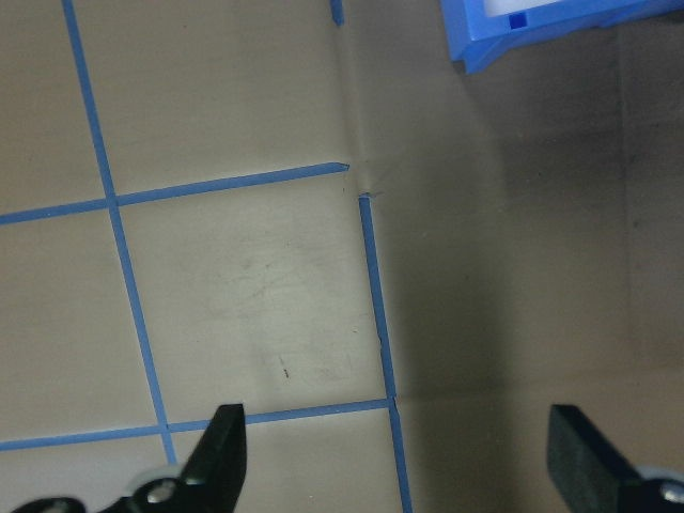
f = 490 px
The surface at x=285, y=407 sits 51 centimeters from the camera.
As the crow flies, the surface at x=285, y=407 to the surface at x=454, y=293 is 21 centimeters.
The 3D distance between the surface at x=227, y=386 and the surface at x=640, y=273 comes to 42 centimeters.
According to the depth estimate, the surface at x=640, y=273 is 46 centimeters from the camera.
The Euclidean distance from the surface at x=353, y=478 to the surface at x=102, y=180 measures 39 centimeters.
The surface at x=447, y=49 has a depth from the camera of 44 centimeters.
